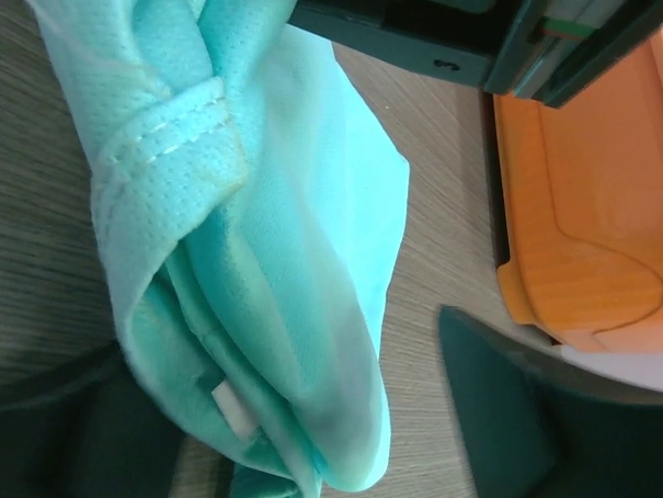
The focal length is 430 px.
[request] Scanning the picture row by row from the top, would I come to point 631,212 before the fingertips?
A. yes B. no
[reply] A.
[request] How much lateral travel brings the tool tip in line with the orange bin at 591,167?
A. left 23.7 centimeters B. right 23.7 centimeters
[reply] B.
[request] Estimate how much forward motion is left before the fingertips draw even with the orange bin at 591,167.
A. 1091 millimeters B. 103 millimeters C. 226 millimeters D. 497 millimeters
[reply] C.
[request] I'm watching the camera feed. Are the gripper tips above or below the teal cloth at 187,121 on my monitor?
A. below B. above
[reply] A.
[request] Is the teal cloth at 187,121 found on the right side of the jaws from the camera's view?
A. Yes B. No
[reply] B.
